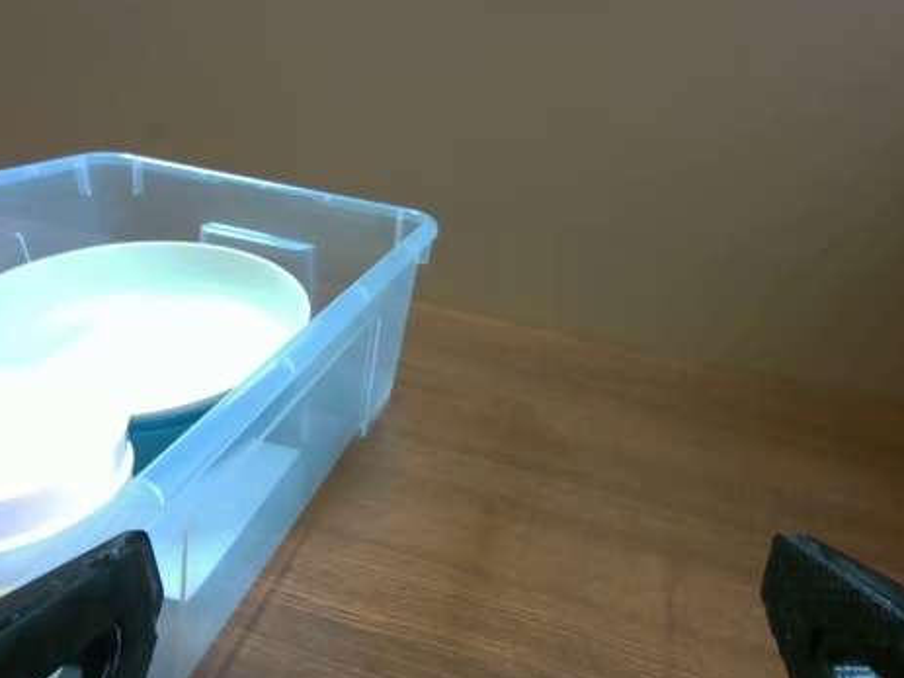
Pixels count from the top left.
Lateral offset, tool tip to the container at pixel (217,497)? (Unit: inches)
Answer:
3.4 in to the left
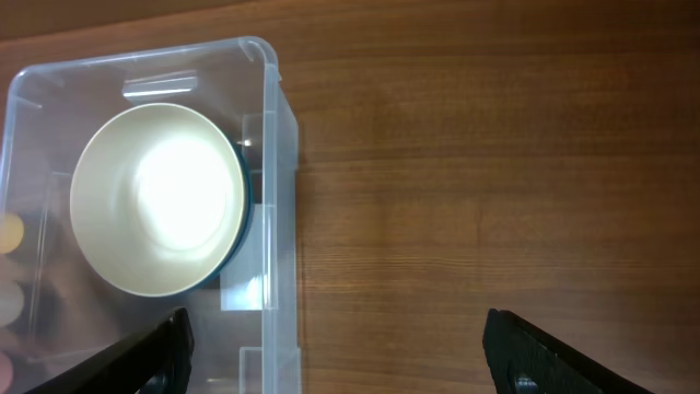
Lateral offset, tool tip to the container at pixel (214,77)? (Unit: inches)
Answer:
5.2 in to the left
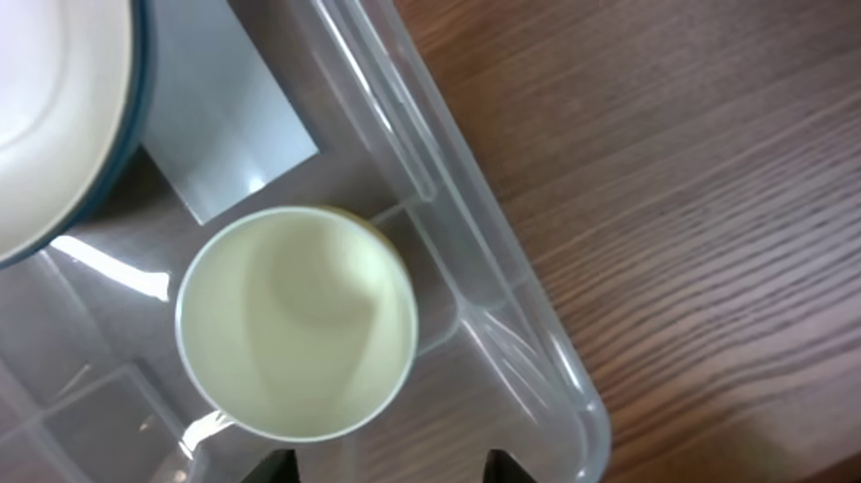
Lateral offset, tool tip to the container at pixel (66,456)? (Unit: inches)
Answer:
7.4 in to the left
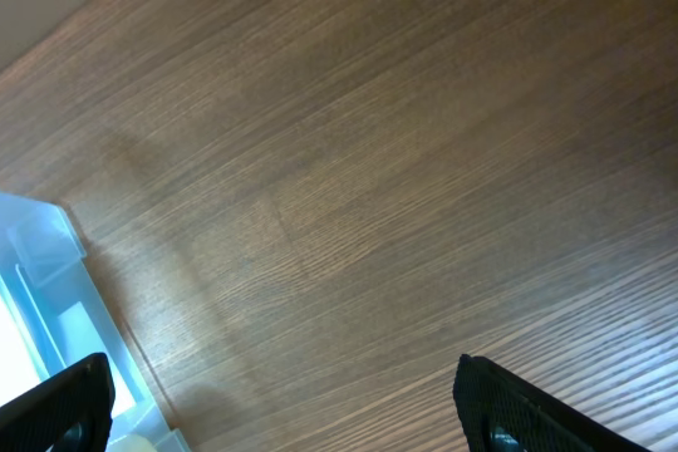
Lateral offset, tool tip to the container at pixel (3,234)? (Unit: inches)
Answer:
9.6 in to the left
